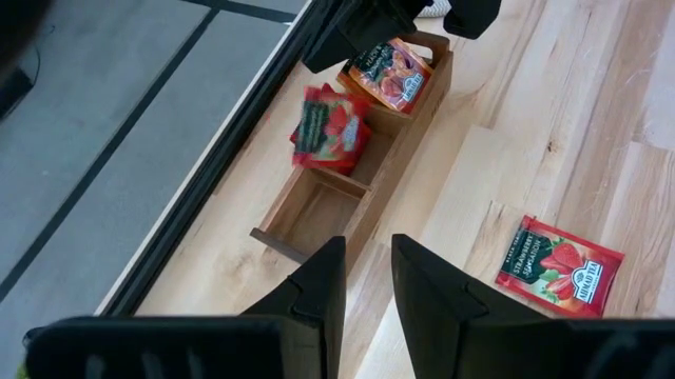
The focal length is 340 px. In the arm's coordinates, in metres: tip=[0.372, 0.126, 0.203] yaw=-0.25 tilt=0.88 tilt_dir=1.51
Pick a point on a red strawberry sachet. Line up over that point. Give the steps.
Red strawberry sachet: at (559, 270)
Spot straight below the gripper: (406, 332)
Error right in the picture: about 0.125 m
Error up in the picture: about 0.041 m
Picture right, in the arm's axes = (cos(yaw), sin(yaw)) = (cos(-0.25), sin(-0.25)) = (0.969, -0.247)
Picture up, in the arm's axes = (-sin(yaw), cos(yaw)) = (0.247, 0.969)
Move = error right * picture right + error up * picture up = 0.125 * (0.969, -0.247) + 0.041 * (0.247, 0.969) = (0.131, 0.009) m
Goal = tip + move = (0.372, 0.126) + (0.131, 0.009) = (0.503, 0.135) m
Distance to move = sqrt(0.131^2 + 0.009^2) = 0.131 m
Lined up before moving (within 0.02 m)? 0.131 >= 0.02, so no
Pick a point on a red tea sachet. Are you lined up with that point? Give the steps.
Red tea sachet: at (385, 75)
Spot straight below the gripper: (406, 332)
Error right in the picture: about 0.005 m (as if seen from straight overhead; perspective puts the point's pixel left of the landing spot)
Error up in the picture: about 0.212 m
Picture right, in the arm's axes = (cos(yaw), sin(yaw)) = (cos(-0.25), sin(-0.25)) = (0.969, -0.247)
Picture up, in the arm's axes = (-sin(yaw), cos(yaw)) = (0.247, 0.969)
Move = error right * picture right + error up * picture up = 0.005 * (0.969, -0.247) + 0.212 * (0.247, 0.969) = (0.057, 0.204) m
Goal = tip + move = (0.372, 0.126) + (0.057, 0.204) = (0.429, 0.330) m
Distance to move = sqrt(0.057^2 + 0.204^2) = 0.212 m
Lined up (within 0.02 m)? 0.212 >= 0.02, so no
